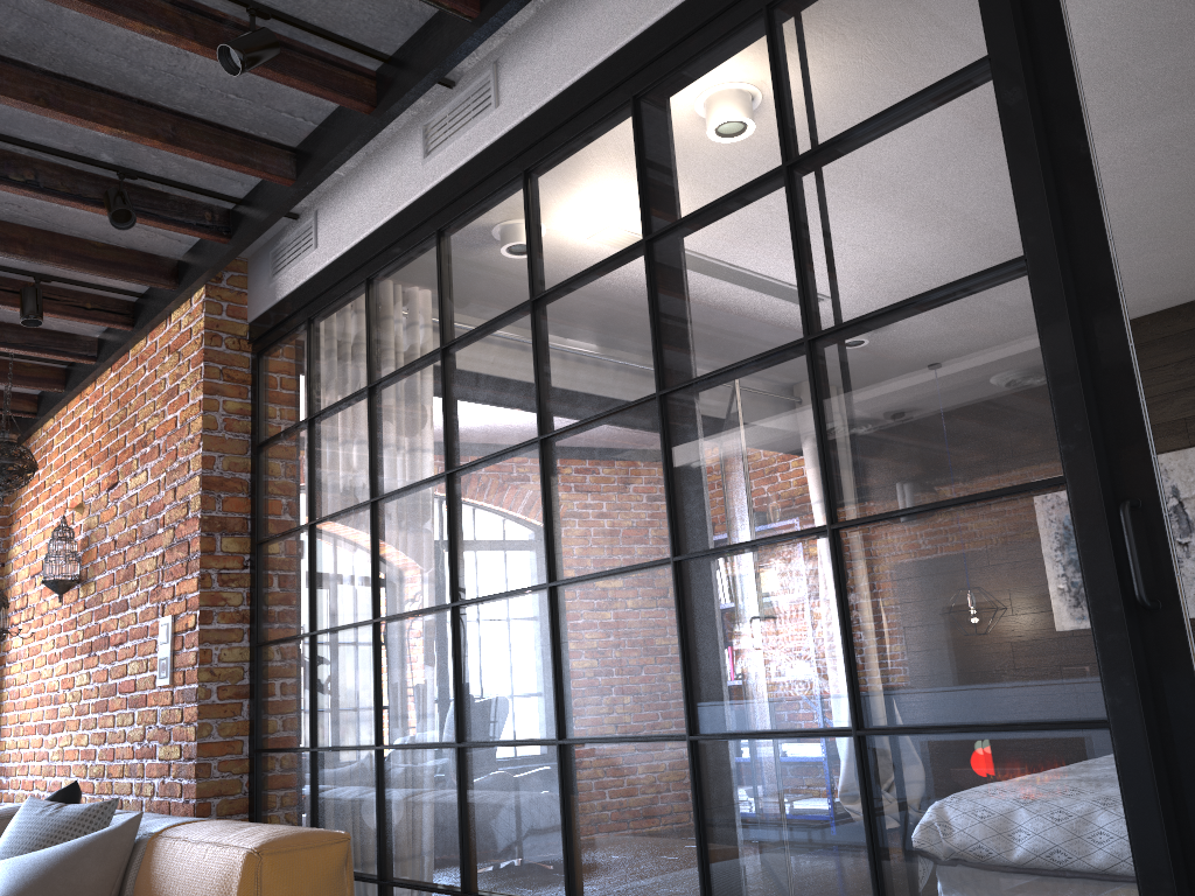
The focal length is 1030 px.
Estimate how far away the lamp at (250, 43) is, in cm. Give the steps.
Opposite edges: (224, 70), (268, 29)
Real size ≈ 15.5 cm
Size in the image = √((268 − 224)² + (70 − 29)²) = 60 px
Distance = focal length × real size / size in the image = 1030 × 15.5 / 60 = 266.1 cm
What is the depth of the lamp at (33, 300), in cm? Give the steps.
Opposite edges: (35, 278), (35, 327)
Real size ≈ 19.6 cm
Size in the image = 327 − 278 = 49 px
Distance = focal length × real size / size in the image = 1030 × 19.6 / 49 = 412.0 cm
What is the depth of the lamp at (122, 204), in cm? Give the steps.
Opposite edges: (117, 172), (133, 226)
Real size ≈ 18.3 cm
Size in the image = √((133 − 117)² + (226 − 172)²) = 56 px
Distance = focal length × real size / size in the image = 1030 × 18.3 / 56 = 336.6 cm
